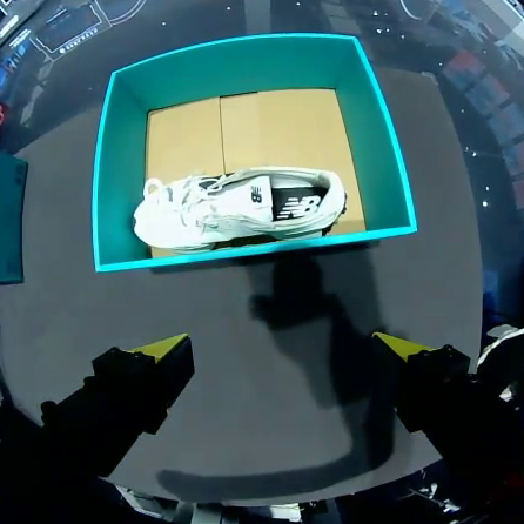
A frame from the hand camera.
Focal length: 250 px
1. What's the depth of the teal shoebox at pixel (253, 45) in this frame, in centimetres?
26.3cm.
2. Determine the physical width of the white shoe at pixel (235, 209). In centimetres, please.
7.7cm.
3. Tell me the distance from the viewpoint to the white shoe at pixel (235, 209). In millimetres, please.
275mm.
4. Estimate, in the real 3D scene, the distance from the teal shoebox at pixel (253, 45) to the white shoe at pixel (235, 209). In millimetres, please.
244mm.
